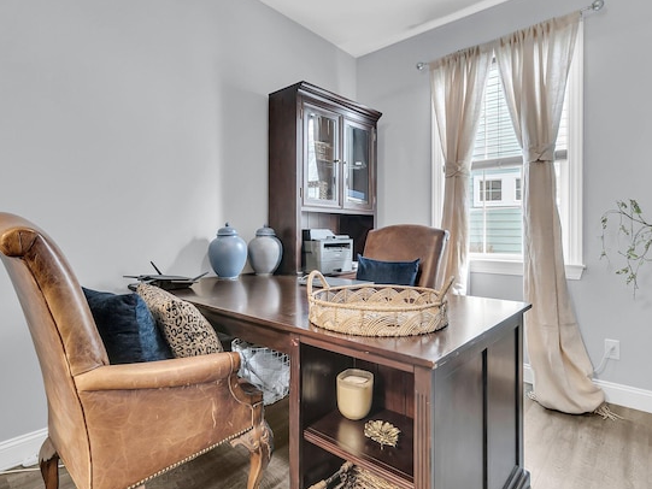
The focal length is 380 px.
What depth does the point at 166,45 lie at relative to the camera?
2289mm

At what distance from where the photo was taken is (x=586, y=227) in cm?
236

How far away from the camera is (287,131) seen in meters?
2.70

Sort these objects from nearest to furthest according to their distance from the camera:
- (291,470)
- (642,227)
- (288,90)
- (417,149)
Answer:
(291,470)
(642,227)
(288,90)
(417,149)

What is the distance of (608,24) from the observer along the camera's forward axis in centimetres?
226

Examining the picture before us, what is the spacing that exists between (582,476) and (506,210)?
1.72m

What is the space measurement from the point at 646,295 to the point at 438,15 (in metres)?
2.43

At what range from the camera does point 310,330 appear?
3.79 ft

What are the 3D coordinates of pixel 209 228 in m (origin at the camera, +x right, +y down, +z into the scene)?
(-0.76, -0.11, 2.52)

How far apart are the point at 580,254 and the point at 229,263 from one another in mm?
2225

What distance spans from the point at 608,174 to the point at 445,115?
1.18 metres

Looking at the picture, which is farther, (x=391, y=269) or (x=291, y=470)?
(x=391, y=269)

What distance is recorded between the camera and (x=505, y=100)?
8.87 ft

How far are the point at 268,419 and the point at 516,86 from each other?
104 inches

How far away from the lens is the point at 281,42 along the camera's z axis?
2.94 metres

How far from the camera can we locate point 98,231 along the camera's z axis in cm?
203

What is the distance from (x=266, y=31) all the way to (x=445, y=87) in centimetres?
142

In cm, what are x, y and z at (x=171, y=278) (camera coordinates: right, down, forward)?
(-79, 18, 197)

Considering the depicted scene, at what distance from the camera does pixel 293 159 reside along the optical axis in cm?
266

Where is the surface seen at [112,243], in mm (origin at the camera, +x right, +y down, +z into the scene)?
(-1145, -4, 2085)

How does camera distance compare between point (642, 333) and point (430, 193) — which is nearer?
point (642, 333)

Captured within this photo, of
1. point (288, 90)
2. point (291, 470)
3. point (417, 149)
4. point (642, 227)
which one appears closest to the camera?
point (291, 470)

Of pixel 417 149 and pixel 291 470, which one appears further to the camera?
pixel 417 149
